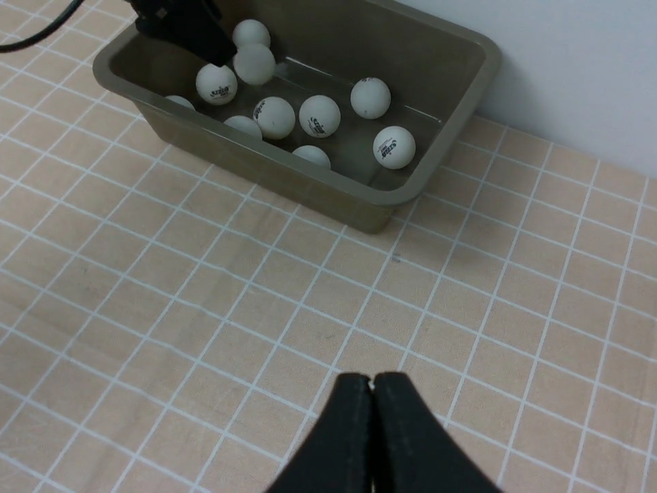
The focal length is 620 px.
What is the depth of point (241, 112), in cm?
62.7
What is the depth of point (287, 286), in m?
0.520
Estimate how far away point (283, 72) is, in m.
0.662
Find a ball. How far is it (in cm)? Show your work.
Pixel: (369, 94)
Opposite edges: (350, 98), (391, 98)
Apparent size = 391 - 350 = 41 px
Actual size ≈ 4.0 cm
Depth = focal length * actual size / apparent size = 620 * 4.0 / 41 = 60.5 cm
